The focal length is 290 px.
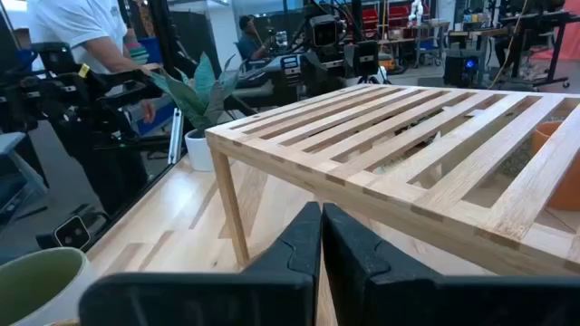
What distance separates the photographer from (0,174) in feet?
5.374

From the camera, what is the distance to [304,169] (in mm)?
191

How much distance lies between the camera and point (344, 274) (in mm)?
73

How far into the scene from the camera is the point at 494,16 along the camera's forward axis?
3303 millimetres

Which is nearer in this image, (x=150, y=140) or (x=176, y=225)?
(x=176, y=225)

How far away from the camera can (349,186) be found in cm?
16.4

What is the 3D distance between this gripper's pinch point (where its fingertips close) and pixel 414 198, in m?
0.057

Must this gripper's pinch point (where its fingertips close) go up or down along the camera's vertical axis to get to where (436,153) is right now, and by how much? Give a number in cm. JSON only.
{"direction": "up", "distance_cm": 2.6}

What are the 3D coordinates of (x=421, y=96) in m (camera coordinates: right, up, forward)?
(0.133, 0.071, 0.300)

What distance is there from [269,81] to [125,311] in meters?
1.324

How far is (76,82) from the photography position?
2.408ft

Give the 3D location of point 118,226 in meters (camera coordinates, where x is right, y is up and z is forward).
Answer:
(-0.286, -0.100, 0.484)

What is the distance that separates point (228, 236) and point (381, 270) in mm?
392

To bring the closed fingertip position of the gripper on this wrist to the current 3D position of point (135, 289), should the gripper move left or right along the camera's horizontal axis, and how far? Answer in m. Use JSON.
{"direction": "left", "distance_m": 0.029}

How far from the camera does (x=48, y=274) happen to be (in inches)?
10.46

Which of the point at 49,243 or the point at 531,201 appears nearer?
the point at 531,201

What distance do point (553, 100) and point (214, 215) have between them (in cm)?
44.6

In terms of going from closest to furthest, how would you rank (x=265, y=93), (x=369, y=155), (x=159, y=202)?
(x=369, y=155), (x=159, y=202), (x=265, y=93)

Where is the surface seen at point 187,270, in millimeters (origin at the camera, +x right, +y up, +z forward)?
(-132, -132, 371)

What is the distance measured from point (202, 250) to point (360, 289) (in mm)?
380

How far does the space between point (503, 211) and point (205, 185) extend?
0.546m

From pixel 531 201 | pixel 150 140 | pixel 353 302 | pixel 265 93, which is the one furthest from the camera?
pixel 265 93

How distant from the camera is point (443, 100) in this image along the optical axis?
283 mm

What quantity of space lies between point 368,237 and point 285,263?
2.5 cm

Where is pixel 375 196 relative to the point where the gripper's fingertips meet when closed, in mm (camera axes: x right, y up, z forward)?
(33, 3, 43)

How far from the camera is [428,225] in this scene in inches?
5.28

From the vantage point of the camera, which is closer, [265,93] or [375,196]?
[375,196]
